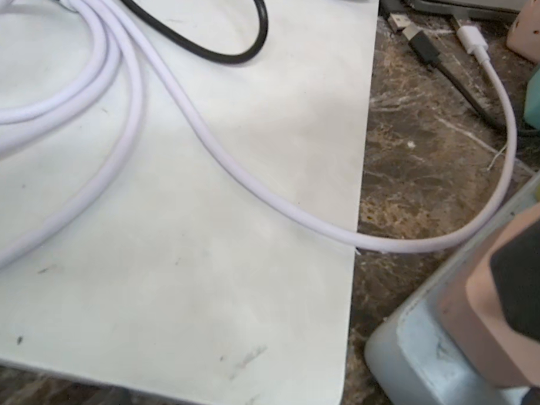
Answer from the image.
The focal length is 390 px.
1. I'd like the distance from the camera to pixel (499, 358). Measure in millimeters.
85 millimeters
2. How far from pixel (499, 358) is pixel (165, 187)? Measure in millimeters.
103 millimeters
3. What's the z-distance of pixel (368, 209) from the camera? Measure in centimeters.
15.5 centimeters
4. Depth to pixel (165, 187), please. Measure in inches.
5.2 inches
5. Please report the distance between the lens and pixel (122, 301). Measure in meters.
0.112 meters
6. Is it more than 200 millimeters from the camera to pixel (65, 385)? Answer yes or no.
no
